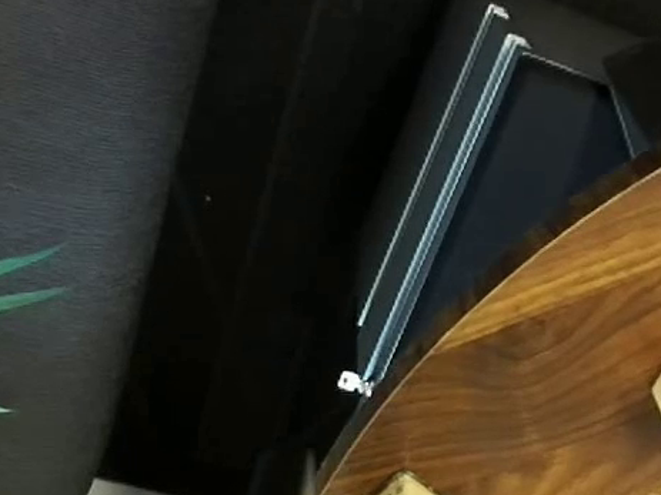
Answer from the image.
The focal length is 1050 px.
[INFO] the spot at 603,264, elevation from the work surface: 0 centimetres
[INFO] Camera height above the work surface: 39 centimetres
